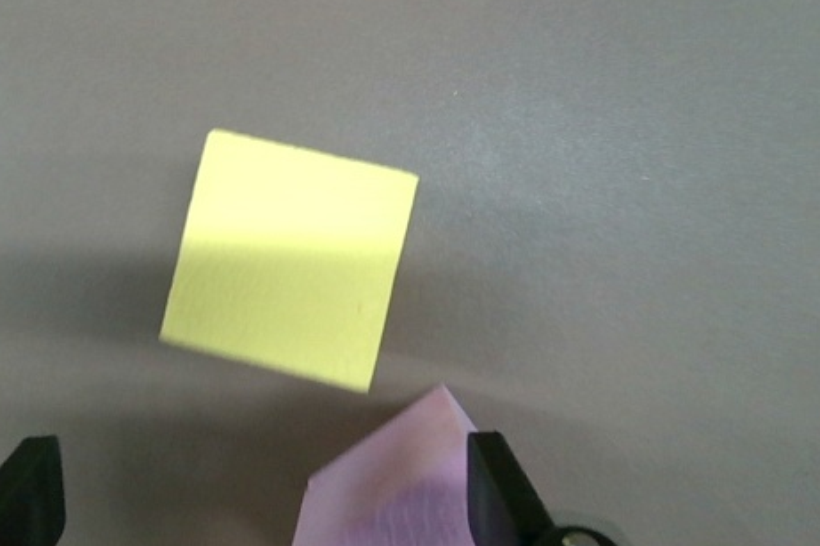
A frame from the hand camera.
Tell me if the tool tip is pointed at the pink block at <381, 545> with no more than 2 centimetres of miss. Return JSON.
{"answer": false}
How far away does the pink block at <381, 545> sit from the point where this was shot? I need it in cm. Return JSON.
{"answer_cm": 17.8}
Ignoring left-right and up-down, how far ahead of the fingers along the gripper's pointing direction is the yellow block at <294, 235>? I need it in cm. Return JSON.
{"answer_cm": 2.8}
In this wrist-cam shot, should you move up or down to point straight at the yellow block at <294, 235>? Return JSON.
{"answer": "up"}
